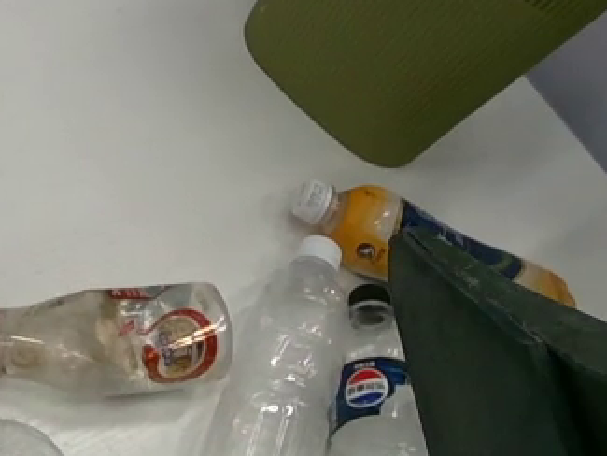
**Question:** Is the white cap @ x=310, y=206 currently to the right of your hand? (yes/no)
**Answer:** Yes.

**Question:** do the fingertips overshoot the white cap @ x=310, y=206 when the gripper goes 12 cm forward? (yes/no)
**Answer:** No.

